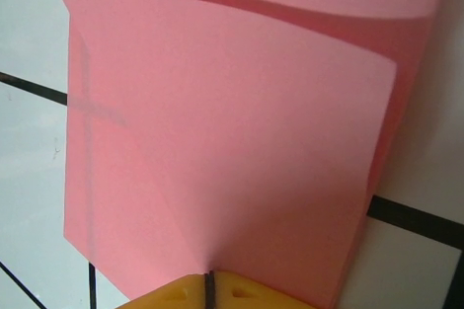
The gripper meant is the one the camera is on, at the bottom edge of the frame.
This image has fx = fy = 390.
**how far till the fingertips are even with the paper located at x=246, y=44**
6 mm

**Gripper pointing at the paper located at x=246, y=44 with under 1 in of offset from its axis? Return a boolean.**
False

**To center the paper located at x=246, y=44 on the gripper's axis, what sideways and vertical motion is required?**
Right by 6 mm, then up by 58 mm

